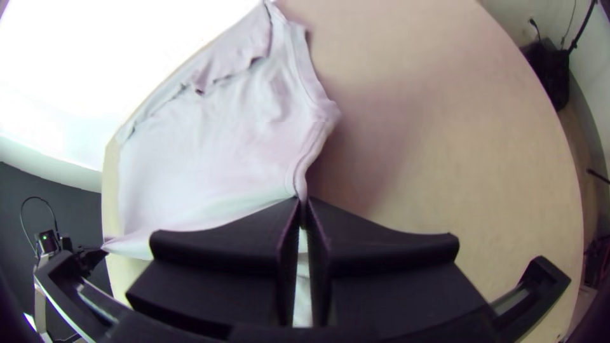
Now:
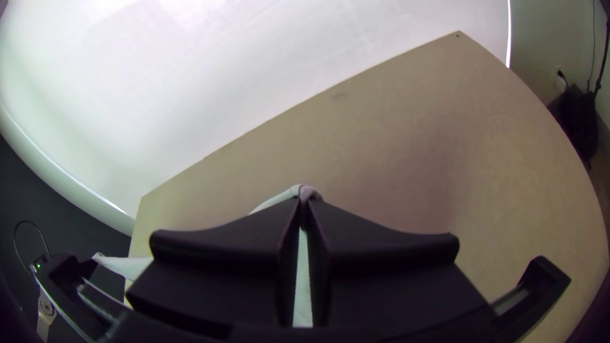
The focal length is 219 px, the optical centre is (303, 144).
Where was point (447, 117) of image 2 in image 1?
[381, 18]
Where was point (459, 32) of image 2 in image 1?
out of view
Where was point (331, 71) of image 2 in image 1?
out of view
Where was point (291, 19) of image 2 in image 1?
out of view
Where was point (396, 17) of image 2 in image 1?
out of view
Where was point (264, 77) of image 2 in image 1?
out of view
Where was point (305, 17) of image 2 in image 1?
out of view
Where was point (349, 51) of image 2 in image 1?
out of view
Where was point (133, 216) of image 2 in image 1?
[103, 170]
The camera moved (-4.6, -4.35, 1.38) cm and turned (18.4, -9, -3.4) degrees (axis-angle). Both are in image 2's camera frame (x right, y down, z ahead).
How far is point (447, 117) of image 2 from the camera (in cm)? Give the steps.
Same point in image 1: (381, 18)
Lens distortion: too large to triangulate
Estimated depth: about 26.0 cm
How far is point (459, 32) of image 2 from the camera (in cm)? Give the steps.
Same point in image 1: out of view, so can't triangulate
Estimated depth: about 32.5 cm
